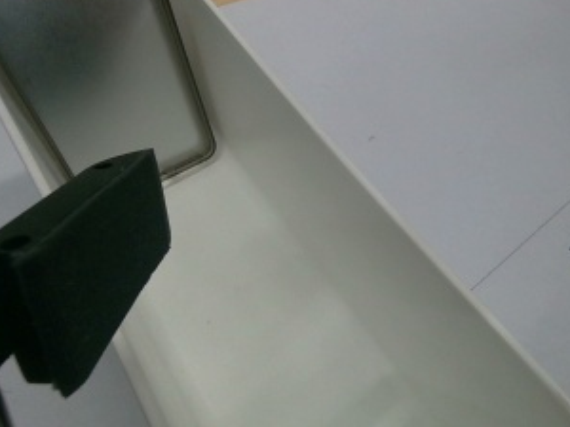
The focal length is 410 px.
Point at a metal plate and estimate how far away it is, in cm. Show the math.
Position in the image: (95, 76)
Endpoints: (13, 88), (178, 35)
Span in pixels = sqrt((178 - 13)**2 + (88 - 35)**2) = 173 px
Actual span ~ 7.9 cm
Distance from the camera = focal length * actual span / span in pixels = 410 * 7.9 / 173 = 18.7 cm
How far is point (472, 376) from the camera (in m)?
0.151
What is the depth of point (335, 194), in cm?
17.2
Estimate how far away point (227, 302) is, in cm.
21.0
